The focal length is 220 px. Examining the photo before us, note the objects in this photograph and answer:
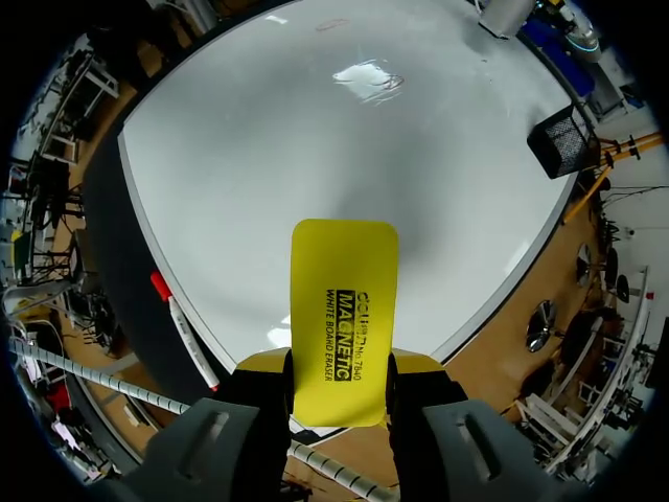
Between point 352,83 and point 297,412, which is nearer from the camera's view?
point 297,412

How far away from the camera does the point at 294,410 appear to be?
0.280 feet

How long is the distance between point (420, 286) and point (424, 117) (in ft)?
0.596

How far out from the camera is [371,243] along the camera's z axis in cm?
9.2

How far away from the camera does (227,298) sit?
0.197 meters

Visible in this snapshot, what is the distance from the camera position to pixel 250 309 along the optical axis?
197 millimetres

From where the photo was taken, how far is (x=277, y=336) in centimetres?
19.7

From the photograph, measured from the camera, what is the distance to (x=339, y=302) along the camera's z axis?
89 mm

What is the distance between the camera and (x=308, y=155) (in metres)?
0.196

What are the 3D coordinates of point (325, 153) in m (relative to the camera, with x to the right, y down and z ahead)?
(-0.014, -0.099, 0.196)

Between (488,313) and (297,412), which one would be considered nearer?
(297,412)

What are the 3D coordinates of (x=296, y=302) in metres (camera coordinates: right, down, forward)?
(-0.018, 0.019, 0.088)

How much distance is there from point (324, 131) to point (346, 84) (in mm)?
74

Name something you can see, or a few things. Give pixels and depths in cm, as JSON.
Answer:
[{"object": "eraser", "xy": [344, 315], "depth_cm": 8.9}]

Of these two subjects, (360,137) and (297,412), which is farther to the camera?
(360,137)

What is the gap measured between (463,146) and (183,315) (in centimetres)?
36.7

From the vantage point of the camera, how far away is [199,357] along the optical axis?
0.638ft

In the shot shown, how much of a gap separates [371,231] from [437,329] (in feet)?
0.527
